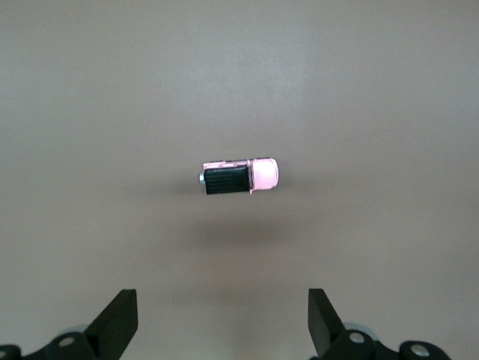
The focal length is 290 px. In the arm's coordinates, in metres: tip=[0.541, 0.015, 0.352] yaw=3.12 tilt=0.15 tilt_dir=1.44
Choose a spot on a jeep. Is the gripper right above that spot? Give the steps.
Jeep: at (240, 177)
Where the gripper would land: (238, 176)
Gap right in the image ~ 0.004 m
Gap up in the image ~ -0.002 m
Image right, in the arm's axes = (cos(yaw), sin(yaw)) = (cos(3.12), sin(3.12)) = (-1.000, 0.022)
Image up, in the arm's axes = (-sin(yaw), cos(yaw)) = (-0.022, -1.000)
Move = gap right * image right + gap up * image up = 0.004 * (-1.000, 0.022) + (-0.002) * (-0.022, -1.000) = (-0.004, 0.002) m
Goal = tip + move = (0.541, 0.015) + (-0.004, 0.002) = (0.537, 0.017) m
Distance to move = sqrt((-0.004)**2 + 0.002**2) = 0.004 m
Lined up (within 0.02 m)? 0.004 < 0.02, so yes
